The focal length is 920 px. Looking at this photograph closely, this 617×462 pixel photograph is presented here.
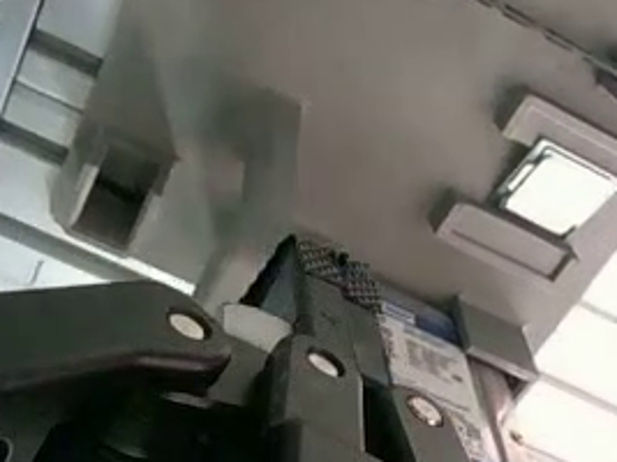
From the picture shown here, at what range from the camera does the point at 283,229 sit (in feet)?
0.836

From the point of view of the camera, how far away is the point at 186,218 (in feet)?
1.244

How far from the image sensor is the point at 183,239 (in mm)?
383

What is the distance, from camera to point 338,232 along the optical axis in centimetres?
38.1

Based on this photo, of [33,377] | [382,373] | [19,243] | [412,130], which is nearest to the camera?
[33,377]

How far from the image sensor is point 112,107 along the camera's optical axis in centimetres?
36.1

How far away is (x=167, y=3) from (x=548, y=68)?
0.142 m

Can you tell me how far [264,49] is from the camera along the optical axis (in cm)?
35.2

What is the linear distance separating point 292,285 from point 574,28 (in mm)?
233

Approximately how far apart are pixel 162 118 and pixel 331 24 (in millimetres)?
74

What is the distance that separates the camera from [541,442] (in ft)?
1.437

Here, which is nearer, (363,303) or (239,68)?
(363,303)

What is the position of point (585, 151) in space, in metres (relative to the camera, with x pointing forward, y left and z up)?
(0.358, -0.104, 0.029)

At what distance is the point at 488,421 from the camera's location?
1.079 feet

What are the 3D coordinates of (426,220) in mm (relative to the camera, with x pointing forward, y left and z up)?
(379, -47, 3)

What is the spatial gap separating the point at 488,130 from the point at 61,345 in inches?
11.37

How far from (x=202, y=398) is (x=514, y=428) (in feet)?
1.142

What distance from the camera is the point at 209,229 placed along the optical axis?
38.1 cm

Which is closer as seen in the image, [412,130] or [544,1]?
[544,1]

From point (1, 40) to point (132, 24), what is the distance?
0.161 feet

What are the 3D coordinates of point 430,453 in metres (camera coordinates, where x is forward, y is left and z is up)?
(0.115, -0.015, -0.028)

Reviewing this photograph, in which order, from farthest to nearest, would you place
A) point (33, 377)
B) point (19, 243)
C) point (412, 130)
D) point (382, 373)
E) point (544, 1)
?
point (19, 243)
point (412, 130)
point (544, 1)
point (382, 373)
point (33, 377)

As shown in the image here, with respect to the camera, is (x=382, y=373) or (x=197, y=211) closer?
(x=382, y=373)
